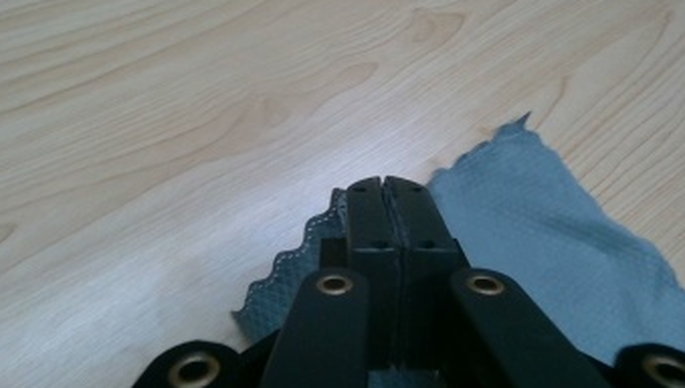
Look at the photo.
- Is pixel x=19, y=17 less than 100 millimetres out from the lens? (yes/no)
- No
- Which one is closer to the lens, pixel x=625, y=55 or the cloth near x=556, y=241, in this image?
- The cloth near x=556, y=241
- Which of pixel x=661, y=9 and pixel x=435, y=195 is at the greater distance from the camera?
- Pixel x=661, y=9
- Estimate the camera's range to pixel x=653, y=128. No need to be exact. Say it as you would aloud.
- Two hundred twenty-four millimetres
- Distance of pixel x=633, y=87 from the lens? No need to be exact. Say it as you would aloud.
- Two hundred thirty-six millimetres
